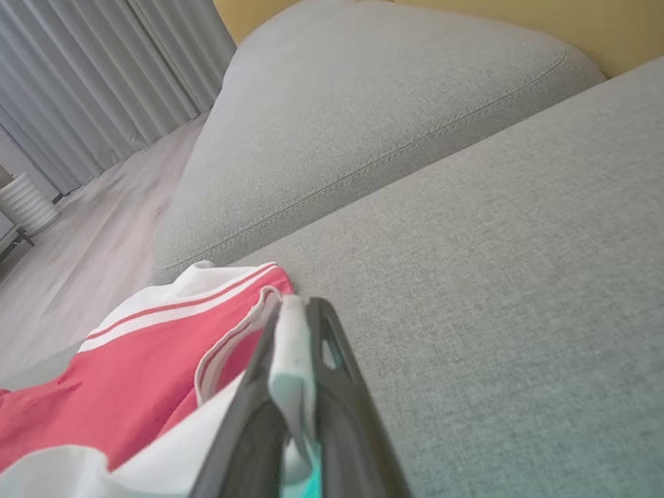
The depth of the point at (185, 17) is 3159 mm.
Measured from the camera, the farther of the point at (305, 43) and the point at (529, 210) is the point at (305, 43).
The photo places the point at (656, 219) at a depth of 180 mm.
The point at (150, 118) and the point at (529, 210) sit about 3711 mm from each other.
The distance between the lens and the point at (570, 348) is 150 mm.
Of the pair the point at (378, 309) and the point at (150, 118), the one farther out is the point at (150, 118).
